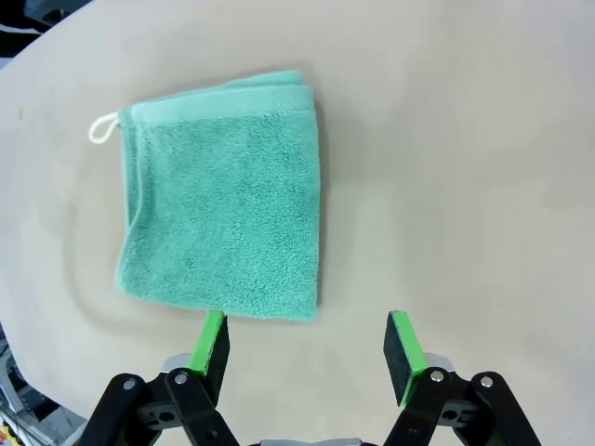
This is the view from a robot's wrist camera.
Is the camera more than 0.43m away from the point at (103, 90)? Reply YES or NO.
NO

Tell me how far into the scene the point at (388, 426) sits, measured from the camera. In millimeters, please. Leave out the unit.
276

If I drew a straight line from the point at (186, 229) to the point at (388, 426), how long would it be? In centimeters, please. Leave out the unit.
25.8

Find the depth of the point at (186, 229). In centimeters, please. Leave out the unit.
26.5

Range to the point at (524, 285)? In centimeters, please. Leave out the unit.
21.4

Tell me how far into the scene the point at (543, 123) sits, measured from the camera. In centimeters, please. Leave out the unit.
18.6

